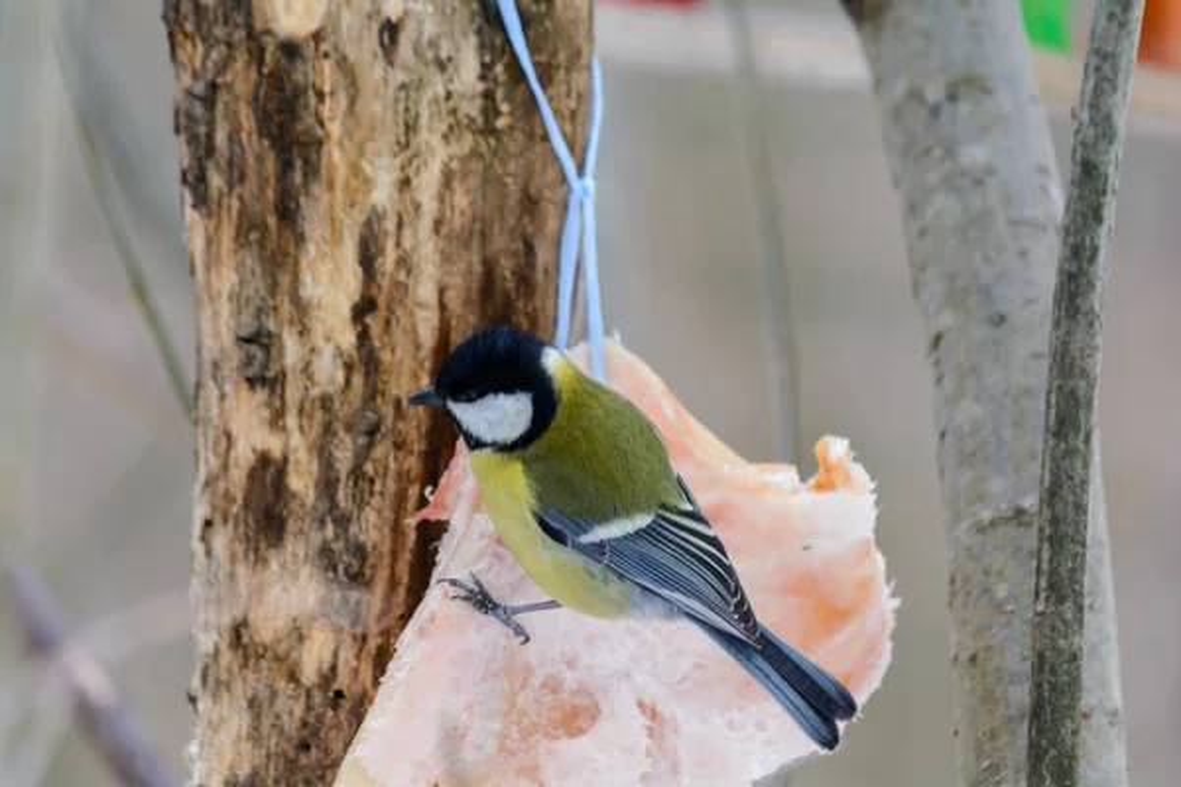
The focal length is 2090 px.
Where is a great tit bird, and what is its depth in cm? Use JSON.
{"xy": [607, 512], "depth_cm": 51.3}
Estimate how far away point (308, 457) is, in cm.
48.0
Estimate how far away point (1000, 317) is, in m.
0.486
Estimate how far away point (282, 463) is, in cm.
48.1
